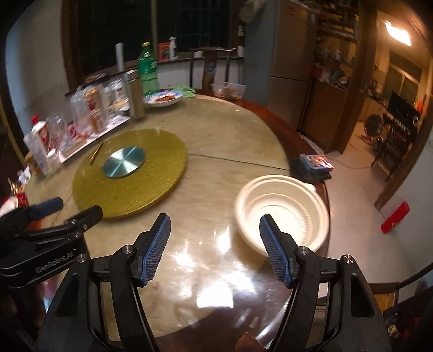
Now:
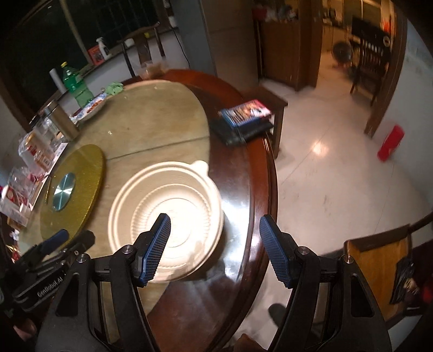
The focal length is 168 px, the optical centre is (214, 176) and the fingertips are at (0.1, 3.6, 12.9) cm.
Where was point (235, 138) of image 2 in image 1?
[310, 178]
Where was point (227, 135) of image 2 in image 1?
[304, 173]
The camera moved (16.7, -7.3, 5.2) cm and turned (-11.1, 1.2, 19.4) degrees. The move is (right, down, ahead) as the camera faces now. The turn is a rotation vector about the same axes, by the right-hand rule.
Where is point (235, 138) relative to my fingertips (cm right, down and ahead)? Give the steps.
Match in image 1: (310, 178)
Lens distortion: too large to triangulate
Depth by eye ≈ 30.7 cm
Right of the camera ≈ 4.0 cm
Down from the camera ≈ -7.2 cm
From the fingertips = (right, down, depth) − fingertips = (4.0, -7.2, 30.7) − (0.1, 3.6, 12.9) = (3.9, -10.8, 17.8) cm
Between the fingers? no
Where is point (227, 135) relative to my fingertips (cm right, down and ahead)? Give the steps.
Match in image 1: (304, 173)
Lens distortion: too large to triangulate
Depth by eye ≈ 31.5 cm
Right of the camera ≈ 2.5 cm
Down from the camera ≈ -8.0 cm
From the fingertips = (right, down, depth) − fingertips = (2.5, -8.0, 31.5) − (0.1, 3.6, 12.9) = (2.4, -11.6, 18.6) cm
Between the fingers? no
